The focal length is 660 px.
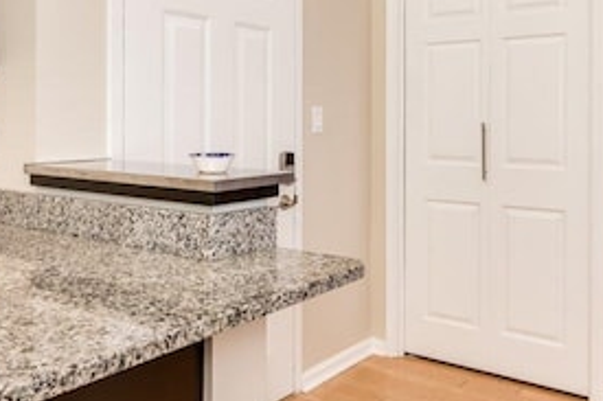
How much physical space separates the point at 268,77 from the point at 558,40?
131cm

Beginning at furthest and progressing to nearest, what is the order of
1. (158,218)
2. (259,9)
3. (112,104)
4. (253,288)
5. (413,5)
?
(413,5) → (259,9) → (112,104) → (158,218) → (253,288)

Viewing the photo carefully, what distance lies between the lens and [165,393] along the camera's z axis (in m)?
1.36

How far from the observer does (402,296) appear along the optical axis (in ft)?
11.5

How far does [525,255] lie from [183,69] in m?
1.78

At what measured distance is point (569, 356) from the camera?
301 cm

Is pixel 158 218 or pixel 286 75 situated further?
pixel 286 75

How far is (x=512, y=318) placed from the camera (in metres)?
3.16

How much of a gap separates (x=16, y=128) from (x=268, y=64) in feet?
3.54

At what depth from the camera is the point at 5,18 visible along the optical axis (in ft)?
6.61

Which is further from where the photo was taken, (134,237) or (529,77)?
(529,77)

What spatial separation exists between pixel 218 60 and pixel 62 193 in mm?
882

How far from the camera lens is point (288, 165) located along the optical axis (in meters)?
2.86

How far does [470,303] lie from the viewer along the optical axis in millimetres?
3290

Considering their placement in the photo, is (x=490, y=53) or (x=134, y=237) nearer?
(x=134, y=237)

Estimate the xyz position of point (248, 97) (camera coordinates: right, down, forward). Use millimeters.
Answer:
(-212, -428, 2654)

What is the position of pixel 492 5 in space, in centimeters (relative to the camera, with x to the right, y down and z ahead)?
(91, -94, 302)

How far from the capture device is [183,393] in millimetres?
1390

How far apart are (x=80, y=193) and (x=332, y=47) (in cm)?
165

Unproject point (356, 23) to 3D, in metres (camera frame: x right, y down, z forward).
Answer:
(0.28, -0.91, 3.26)

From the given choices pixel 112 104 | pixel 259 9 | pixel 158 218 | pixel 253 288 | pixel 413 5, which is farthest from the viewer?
pixel 413 5

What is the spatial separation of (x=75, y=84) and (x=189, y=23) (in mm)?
533

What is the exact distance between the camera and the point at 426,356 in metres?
3.48
